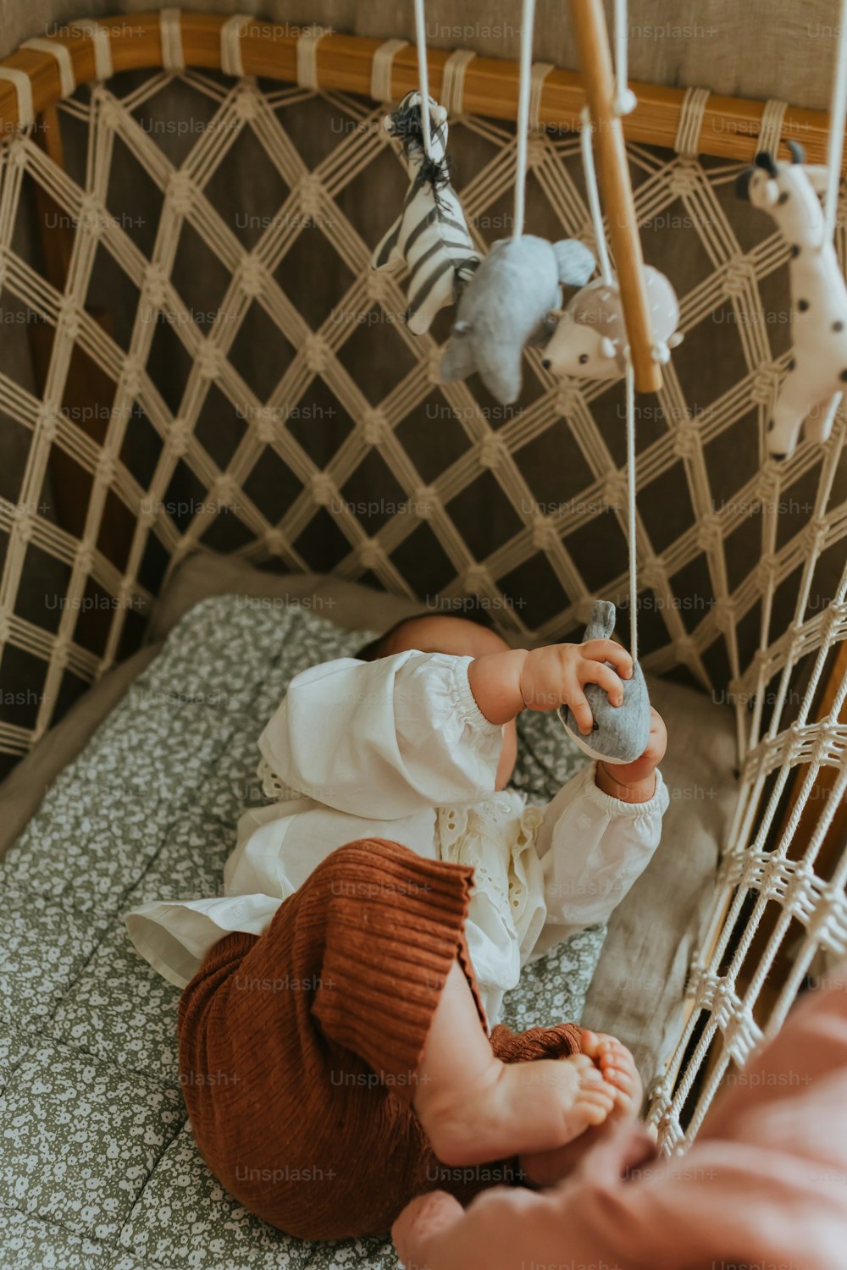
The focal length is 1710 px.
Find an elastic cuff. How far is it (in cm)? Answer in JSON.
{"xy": [618, 803], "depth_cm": 94.2}
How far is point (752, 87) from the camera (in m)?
0.993
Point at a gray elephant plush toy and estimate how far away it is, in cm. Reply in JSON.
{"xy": [511, 309], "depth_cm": 70.8}
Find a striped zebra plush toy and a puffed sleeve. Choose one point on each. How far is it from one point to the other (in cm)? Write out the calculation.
Striped zebra plush toy: at (427, 218), depth ≈ 77.8 cm
Puffed sleeve: at (384, 736), depth ≈ 92.2 cm
Difference in the image plane ≈ 24.5 cm
Depth difference = 92.2 − 77.8 = 14.4 cm
Straight-line distance = √(difference in the image plane² + depth difference²) = √(24.5² + 14.4²) = 28.4 cm
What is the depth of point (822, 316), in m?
0.679
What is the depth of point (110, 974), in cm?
101.0
